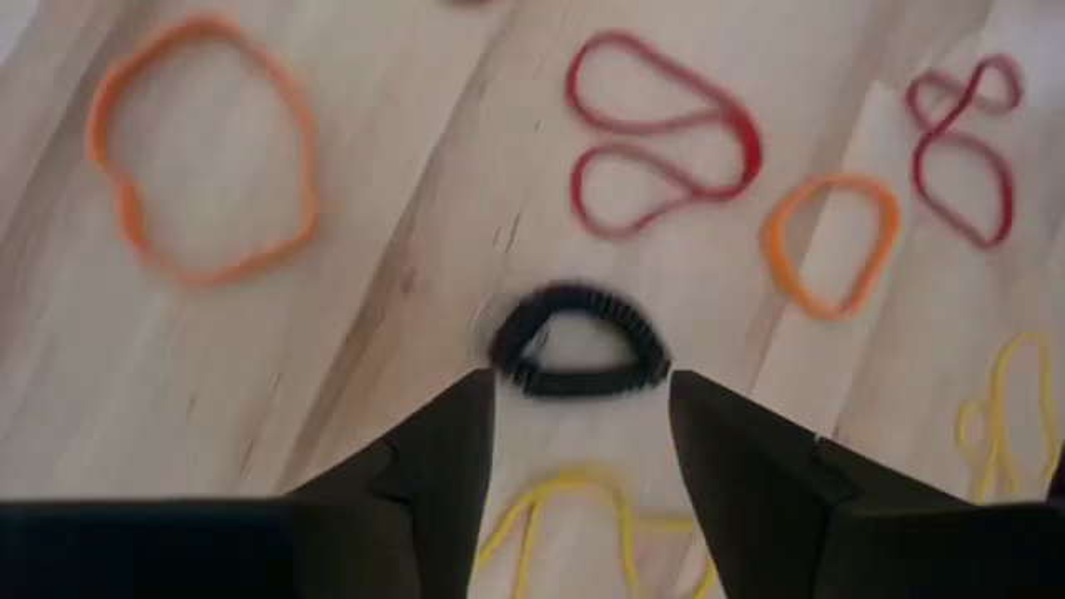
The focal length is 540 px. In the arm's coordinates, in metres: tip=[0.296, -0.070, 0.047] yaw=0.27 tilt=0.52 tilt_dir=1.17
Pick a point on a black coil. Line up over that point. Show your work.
Black coil: at (559, 298)
Going straight down, the gripper lands at: (514, 377)
Offset right in the picture ≈ 0.015 m
Offset up in the picture ≈ 0.024 m
Picture right, in the arm's axes = (cos(yaw), sin(yaw)) = (cos(0.27), sin(0.27)) = (0.964, 0.267)
Picture up, in the arm's axes = (-sin(yaw), cos(yaw)) = (-0.267, 0.964)
Move = offset right × picture right + offset up × picture up = 0.015 × (0.964, 0.267) + 0.024 × (-0.267, 0.964) = (0.008, 0.027) m
Target = tip + move = (0.296, -0.070) + (0.008, 0.027) = (0.304, -0.043) m
Distance to move = √(0.008² + 0.027²) = 0.028 m
Already lined up (within 0.02 m)? 0.028 ≥ 0.02, so no
